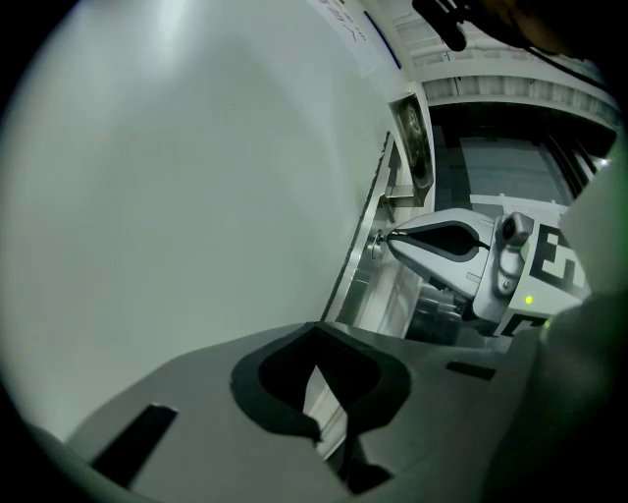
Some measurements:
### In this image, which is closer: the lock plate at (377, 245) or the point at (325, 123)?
The point at (325, 123) is closer to the camera.

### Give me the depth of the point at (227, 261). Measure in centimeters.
It's about 7.4 cm away.

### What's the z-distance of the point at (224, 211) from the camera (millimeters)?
Close to 69 mm.

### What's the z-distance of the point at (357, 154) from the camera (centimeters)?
Somewhere near 14.6 cm.

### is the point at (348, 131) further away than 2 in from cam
yes

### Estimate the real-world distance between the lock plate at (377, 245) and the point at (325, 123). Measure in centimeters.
Best guess: 14.2 cm.

